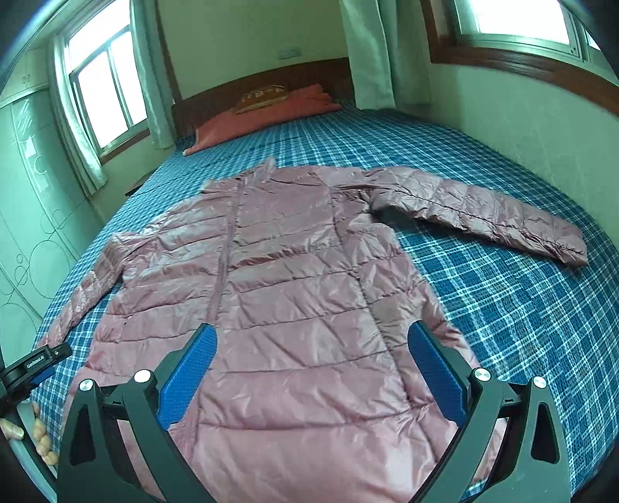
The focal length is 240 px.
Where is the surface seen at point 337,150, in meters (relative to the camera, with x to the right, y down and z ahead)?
(0.069, -0.316, 0.633)

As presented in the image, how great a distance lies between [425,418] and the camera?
143 mm

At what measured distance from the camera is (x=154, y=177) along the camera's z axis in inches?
41.61

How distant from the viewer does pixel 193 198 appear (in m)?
0.530

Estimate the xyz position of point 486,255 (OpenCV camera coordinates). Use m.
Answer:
(0.237, -0.007, 0.263)

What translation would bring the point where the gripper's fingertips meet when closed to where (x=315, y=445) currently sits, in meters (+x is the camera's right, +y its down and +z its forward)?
(0.000, 0.101, 0.009)

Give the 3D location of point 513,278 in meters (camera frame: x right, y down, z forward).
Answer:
(0.259, 0.024, 0.227)

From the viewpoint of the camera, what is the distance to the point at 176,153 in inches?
52.95

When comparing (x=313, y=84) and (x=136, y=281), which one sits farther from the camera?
(x=313, y=84)

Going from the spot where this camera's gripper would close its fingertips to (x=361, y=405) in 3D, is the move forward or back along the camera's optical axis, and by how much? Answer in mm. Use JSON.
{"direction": "forward", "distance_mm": 35}

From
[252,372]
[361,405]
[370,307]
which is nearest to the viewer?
[361,405]

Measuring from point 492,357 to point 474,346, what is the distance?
0.025m

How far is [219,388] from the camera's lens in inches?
7.38

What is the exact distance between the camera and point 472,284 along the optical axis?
240 mm

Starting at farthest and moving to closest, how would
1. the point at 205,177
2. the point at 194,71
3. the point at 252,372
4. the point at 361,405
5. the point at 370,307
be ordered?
the point at 194,71, the point at 205,177, the point at 370,307, the point at 252,372, the point at 361,405

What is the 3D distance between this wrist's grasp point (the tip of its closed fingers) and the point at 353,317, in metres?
0.117

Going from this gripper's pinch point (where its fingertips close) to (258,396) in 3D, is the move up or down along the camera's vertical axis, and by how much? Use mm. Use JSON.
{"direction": "down", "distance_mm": 83}

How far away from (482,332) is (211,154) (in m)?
1.249

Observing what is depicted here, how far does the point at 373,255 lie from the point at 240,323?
0.587ft

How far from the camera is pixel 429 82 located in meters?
0.707

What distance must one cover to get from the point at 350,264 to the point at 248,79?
1818 mm

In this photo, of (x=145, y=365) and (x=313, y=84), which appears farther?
(x=313, y=84)

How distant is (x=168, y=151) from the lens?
1.611 meters

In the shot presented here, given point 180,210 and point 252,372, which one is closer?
point 252,372

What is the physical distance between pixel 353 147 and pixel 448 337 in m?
0.597

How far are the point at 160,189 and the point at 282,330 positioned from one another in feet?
2.995

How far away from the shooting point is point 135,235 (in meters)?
0.444
